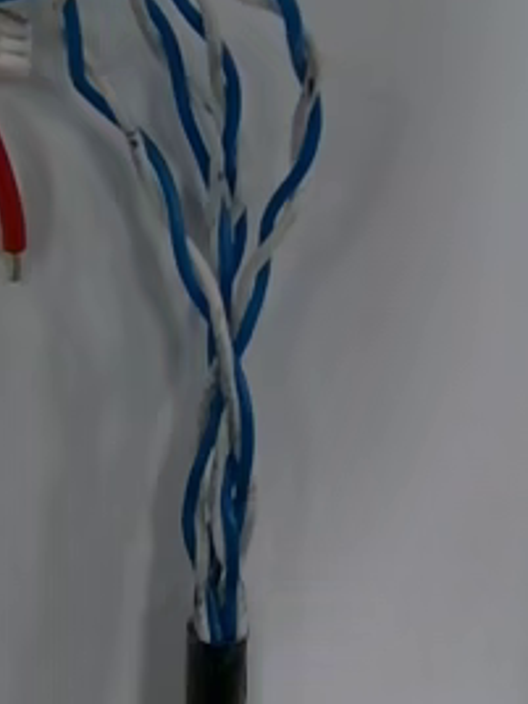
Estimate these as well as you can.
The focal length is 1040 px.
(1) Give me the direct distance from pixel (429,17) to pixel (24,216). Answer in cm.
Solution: Roughly 3.9 centimetres
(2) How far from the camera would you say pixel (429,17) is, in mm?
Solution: Roughly 91 millimetres
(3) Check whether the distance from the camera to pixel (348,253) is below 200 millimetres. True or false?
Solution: True
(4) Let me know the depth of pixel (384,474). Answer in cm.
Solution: Roughly 10.5 centimetres
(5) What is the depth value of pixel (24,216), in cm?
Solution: Roughly 8.6 centimetres
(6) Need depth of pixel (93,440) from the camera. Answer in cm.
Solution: Roughly 9.4 centimetres
